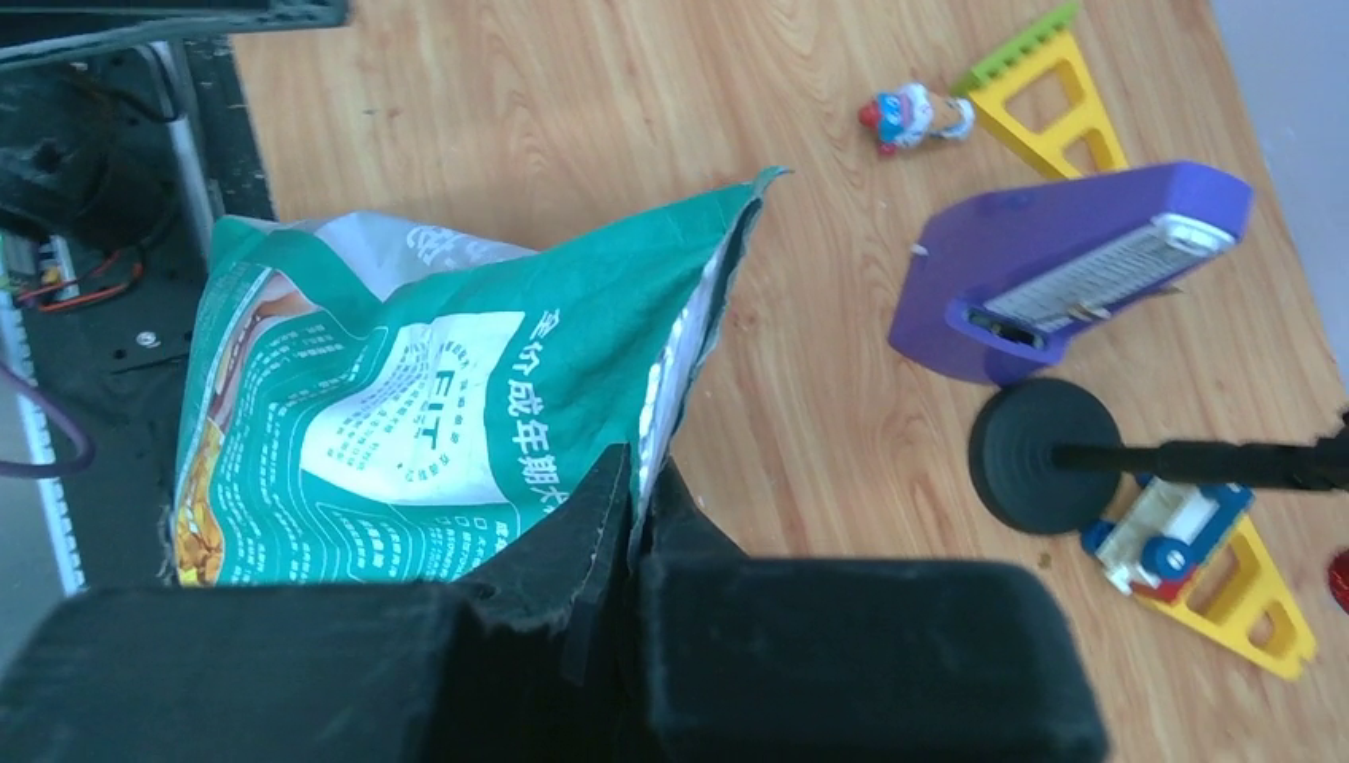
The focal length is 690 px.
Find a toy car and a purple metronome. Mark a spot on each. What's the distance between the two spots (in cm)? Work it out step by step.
Toy car: at (1177, 523), depth ~ 43.3 cm
Purple metronome: at (1042, 255), depth ~ 34.7 cm
Gap in the image plane ~ 20.7 cm
Depth gap = 43.3 - 34.7 = 8.6 cm
Distance = sqrt(gap in the image plane**2 + depth gap**2) = sqrt(20.7**2 + 8.6**2) = 22.4 cm
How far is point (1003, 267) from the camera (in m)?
0.373
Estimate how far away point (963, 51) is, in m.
0.499
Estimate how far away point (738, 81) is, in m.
0.478
